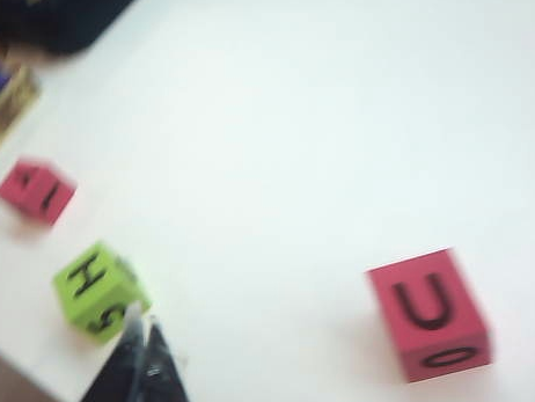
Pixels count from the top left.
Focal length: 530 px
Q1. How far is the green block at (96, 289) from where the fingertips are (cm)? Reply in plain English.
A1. Straight-line range from the fingertips to the green block at (96, 289): 32.8 cm.

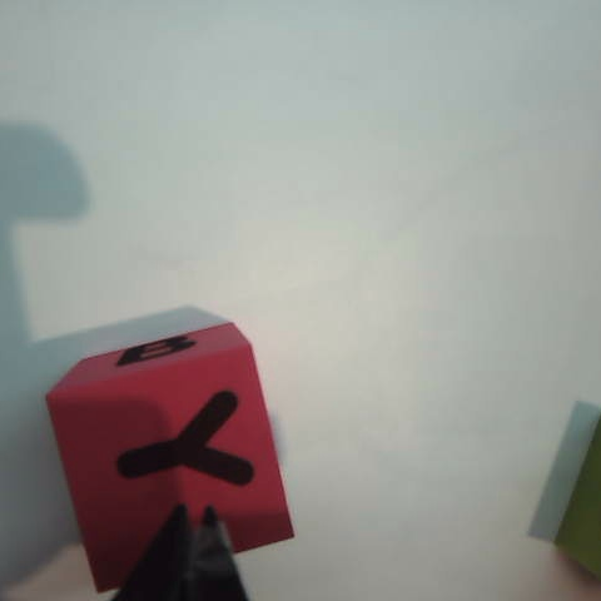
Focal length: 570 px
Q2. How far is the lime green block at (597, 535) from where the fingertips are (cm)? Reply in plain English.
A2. Straight-line range from the fingertips to the lime green block at (597, 535): 16.2 cm.

